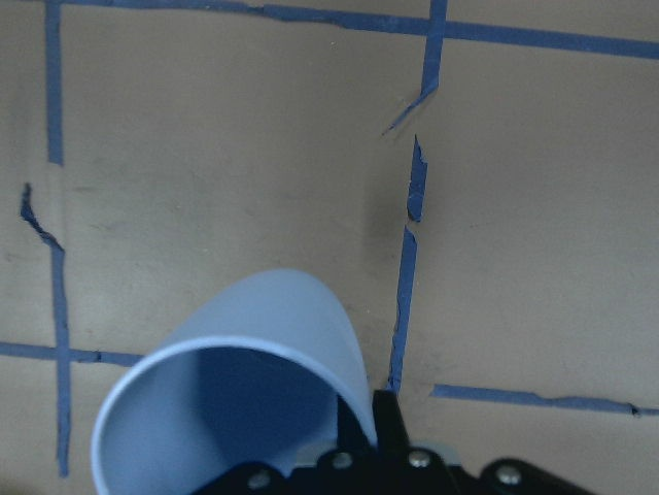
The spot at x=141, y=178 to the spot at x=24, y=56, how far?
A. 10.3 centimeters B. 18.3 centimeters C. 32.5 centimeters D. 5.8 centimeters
A
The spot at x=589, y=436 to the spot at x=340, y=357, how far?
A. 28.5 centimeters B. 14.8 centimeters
A
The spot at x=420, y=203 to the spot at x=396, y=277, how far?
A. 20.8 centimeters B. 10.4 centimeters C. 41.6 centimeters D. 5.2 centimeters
D
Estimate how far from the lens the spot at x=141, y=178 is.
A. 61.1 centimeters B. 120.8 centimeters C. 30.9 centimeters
C
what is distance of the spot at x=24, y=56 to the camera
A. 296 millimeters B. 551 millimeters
A
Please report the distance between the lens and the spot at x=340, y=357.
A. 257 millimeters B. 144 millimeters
B
